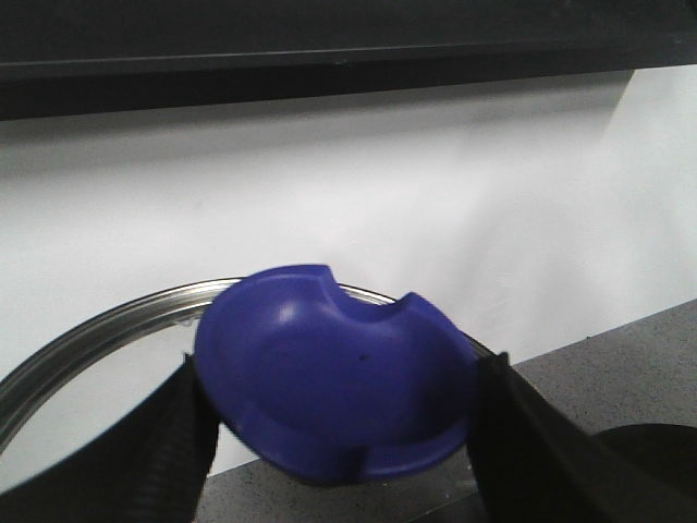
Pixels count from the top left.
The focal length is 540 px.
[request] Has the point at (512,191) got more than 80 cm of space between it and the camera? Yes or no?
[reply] No.
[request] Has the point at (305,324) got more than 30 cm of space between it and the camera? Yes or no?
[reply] No.
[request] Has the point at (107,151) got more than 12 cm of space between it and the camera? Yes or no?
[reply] Yes.
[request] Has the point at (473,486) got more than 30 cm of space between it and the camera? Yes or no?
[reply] Yes.
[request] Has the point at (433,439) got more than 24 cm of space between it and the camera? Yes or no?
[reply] No.
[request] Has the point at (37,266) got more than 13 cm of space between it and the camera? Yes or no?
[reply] Yes.
